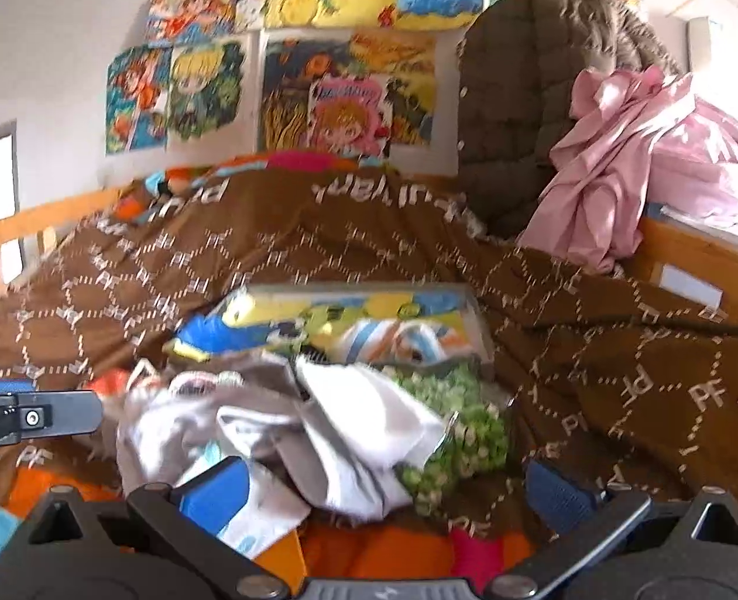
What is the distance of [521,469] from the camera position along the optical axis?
0.303 metres

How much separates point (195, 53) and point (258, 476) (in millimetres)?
1399

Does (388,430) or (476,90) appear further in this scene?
(476,90)

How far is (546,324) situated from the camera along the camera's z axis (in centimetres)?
48.5

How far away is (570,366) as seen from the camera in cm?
40.3

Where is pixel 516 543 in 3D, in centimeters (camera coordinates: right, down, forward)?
(9.4, 15.3, 23.3)

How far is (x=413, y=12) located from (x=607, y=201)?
38.97 inches

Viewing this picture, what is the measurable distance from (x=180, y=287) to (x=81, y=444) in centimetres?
38.4

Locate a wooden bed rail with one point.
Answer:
(734,277)

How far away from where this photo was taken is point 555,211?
0.615 meters

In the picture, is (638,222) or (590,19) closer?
(638,222)

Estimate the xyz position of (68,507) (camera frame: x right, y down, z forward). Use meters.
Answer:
(-0.061, 0.038, 0.063)

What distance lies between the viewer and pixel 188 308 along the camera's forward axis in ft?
2.069

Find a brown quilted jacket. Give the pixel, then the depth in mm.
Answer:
(535, 96), 810 mm

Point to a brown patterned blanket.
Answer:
(324,230)

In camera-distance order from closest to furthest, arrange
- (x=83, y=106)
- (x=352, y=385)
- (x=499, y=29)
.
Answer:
(x=352, y=385), (x=499, y=29), (x=83, y=106)

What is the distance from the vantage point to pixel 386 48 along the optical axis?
3.892ft

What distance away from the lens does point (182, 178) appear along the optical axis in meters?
1.161

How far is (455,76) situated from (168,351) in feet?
3.866

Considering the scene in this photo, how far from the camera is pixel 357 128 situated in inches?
49.68
